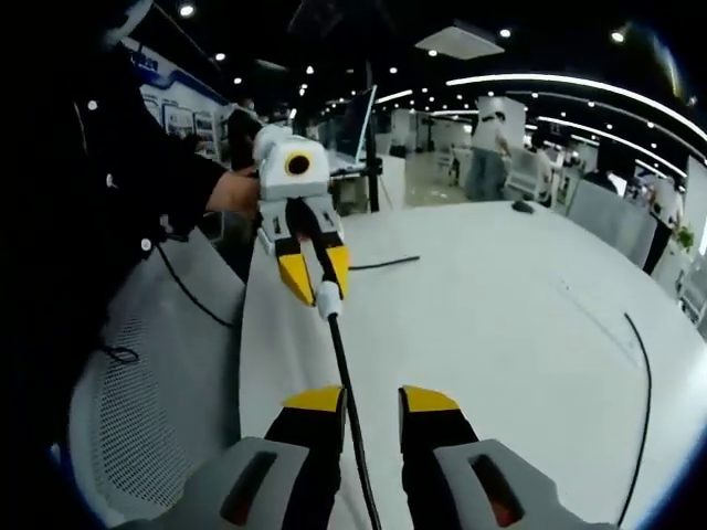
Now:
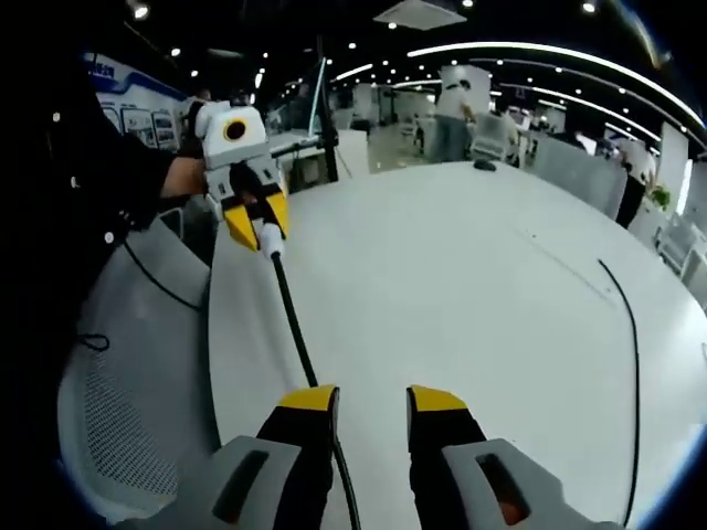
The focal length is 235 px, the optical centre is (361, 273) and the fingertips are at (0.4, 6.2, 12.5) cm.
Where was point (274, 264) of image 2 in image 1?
[330, 323]
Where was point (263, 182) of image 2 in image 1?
[323, 229]
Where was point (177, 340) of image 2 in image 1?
[206, 356]
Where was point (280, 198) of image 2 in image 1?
[340, 252]
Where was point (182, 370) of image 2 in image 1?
[208, 384]
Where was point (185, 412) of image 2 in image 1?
[208, 428]
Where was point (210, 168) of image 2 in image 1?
[265, 198]
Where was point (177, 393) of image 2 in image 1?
[202, 409]
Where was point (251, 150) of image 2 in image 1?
[311, 188]
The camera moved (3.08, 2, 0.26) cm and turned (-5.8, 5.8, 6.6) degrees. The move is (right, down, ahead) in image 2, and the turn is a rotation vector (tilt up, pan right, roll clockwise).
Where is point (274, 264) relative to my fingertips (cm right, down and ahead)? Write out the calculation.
Match in image 1: (330, 323)
Lens distortion: too large to triangulate
Depth by eye: about 17.6 cm
Right of the camera: about -6.9 cm
Down from the camera: about -0.7 cm
Offset = (right, down, depth) - fingertips = (-6.9, -0.7, 17.6) - (0.4, 6.2, 12.5) = (-7.3, -6.9, 5.1) cm
Between the fingers? no
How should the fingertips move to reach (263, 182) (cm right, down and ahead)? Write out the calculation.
Match in image 1: (323, 229)
Lens distortion: too large to triangulate
Depth by eye: about 22.2 cm
Right of the camera: about -10.5 cm
Down from the camera: about -9.7 cm
Offset = (right, down, depth) - fingertips = (-10.5, -9.7, 22.2) - (0.4, 6.2, 12.5) = (-10.9, -15.9, 9.7) cm
Between the fingers? no
